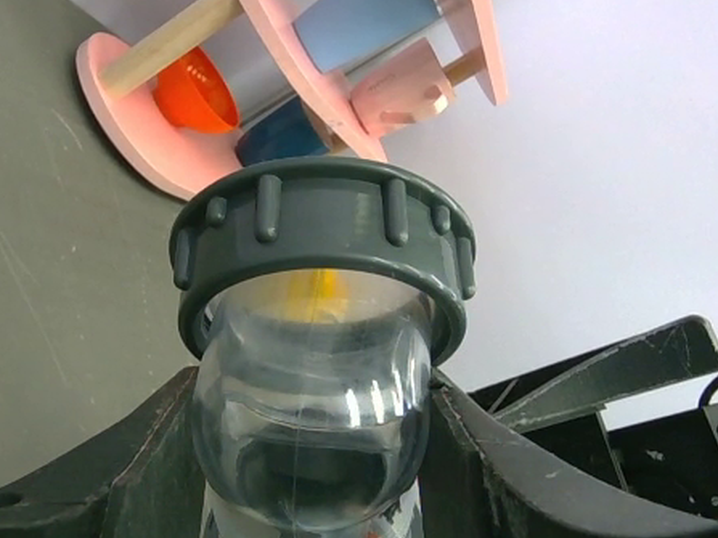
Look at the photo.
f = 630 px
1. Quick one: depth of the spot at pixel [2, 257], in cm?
The spot at pixel [2, 257] sits about 38.7 centimeters away.
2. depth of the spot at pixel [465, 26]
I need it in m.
That's 0.669 meters.
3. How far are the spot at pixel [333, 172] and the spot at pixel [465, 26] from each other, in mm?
About 611 millimeters.
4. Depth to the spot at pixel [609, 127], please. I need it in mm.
I'd say 862 millimeters.
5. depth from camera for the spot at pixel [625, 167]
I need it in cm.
That's 84.7 centimeters.
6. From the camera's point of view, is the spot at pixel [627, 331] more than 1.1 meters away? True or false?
false
